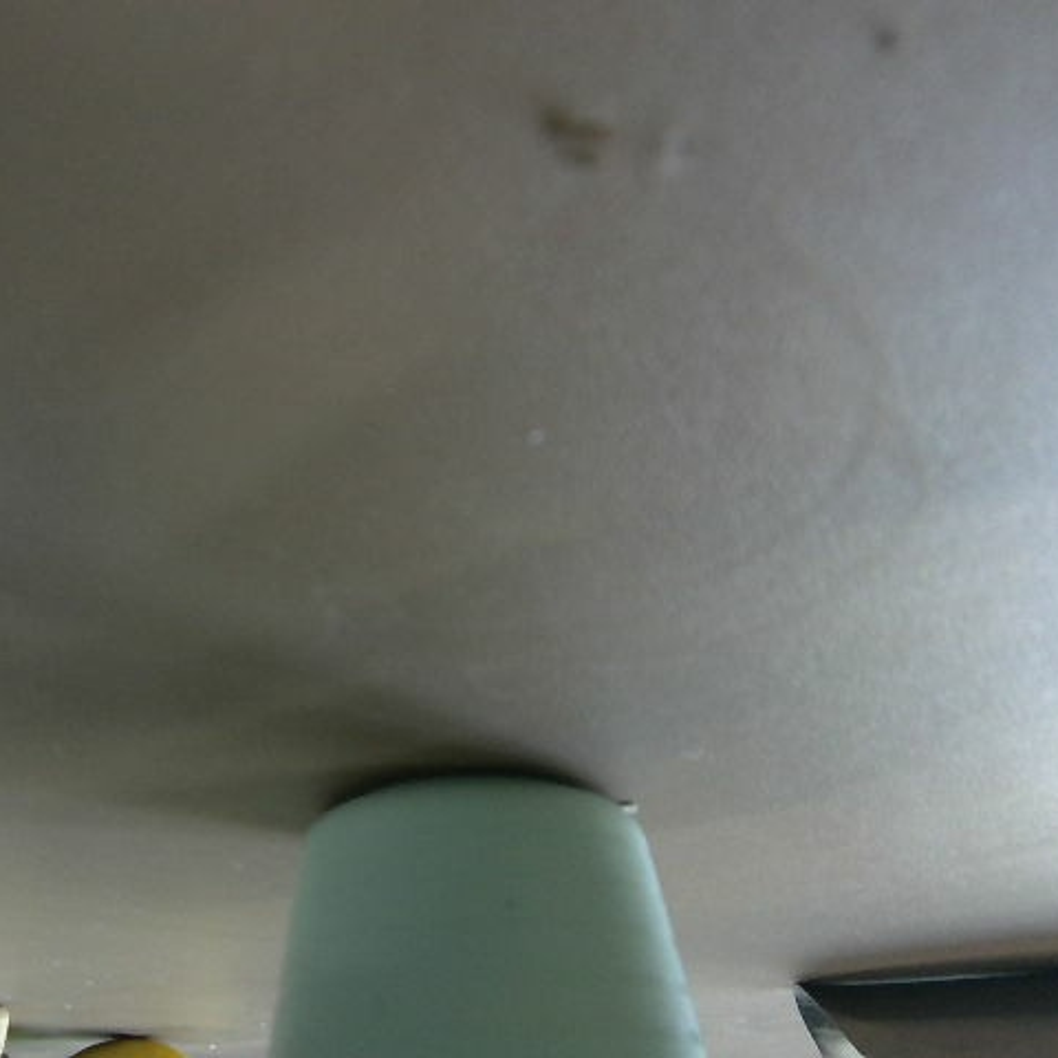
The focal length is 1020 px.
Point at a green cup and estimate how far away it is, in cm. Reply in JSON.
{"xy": [481, 926], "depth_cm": 13.6}
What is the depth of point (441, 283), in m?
0.07
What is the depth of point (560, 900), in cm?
14.1
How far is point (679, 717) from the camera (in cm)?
13.9
